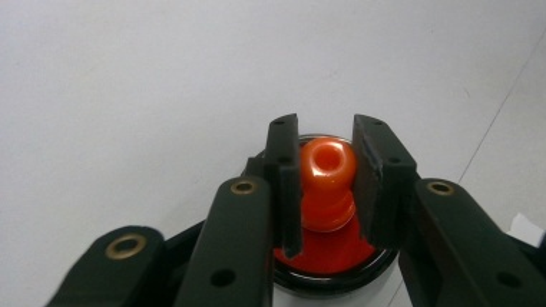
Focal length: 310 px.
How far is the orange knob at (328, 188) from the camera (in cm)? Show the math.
Actual size: about 3.2 cm
Endpoints: (328, 138), (328, 231)
Size in pixels = 231 - 138 = 93 px
Distance = focal length * actual size / size in pixels = 310 * 3.2 / 93 = 10.7 cm
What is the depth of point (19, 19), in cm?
19.1
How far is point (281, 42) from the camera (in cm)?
19.2
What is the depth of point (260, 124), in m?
0.16
